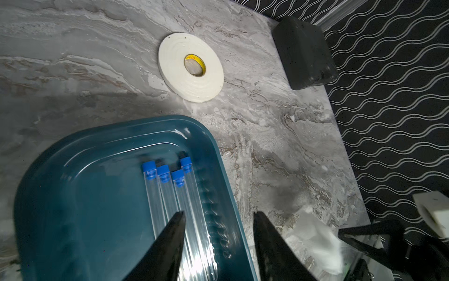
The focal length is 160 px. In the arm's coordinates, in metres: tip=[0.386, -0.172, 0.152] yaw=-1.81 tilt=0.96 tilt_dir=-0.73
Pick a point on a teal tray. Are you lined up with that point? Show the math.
Teal tray: at (85, 234)
Going straight down, the gripper lands at: (162, 206)
Gap right in the picture ≈ -0.072 m
Gap up in the picture ≈ -0.021 m
Picture right, in the arm's axes = (cos(yaw), sin(yaw)) = (cos(-1.81), sin(-1.81)) = (-0.237, -0.972)
Picture up, in the arm's axes = (-sin(yaw), cos(yaw)) = (0.972, -0.237)
Move = gap right × picture right + gap up × picture up = -0.072 × (-0.237, -0.972) + (-0.021) × (0.972, -0.237) = (-0.003, 0.075) m
Goal = tip + move = (0.386, -0.172) + (-0.003, 0.075) = (0.383, -0.097) m
Length of the move = √((-0.003)² + 0.075²) = 0.075 m
Lined up (within 0.02 m)? 0.075 ≥ 0.02, so no
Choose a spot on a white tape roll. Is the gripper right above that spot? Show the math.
White tape roll: at (197, 89)
Going straight down, the gripper lands at: (162, 206)
Gap right in the picture ≈ 0.034 m
Gap up in the picture ≈ 0.170 m
Picture right, in the arm's axes = (cos(yaw), sin(yaw)) = (cos(-1.81), sin(-1.81)) = (-0.237, -0.972)
Picture up, in the arm's axes = (-sin(yaw), cos(yaw)) = (0.972, -0.237)
Move = gap right × picture right + gap up × picture up = 0.034 × (-0.237, -0.972) + 0.170 × (0.972, -0.237) = (0.157, -0.073) m
Goal = tip + move = (0.386, -0.172) + (0.157, -0.073) = (0.543, -0.245) m
Length of the move = √(0.157² + (-0.073)²) = 0.173 m
Lined up (within 0.02 m)? 0.173 ≥ 0.02, so no
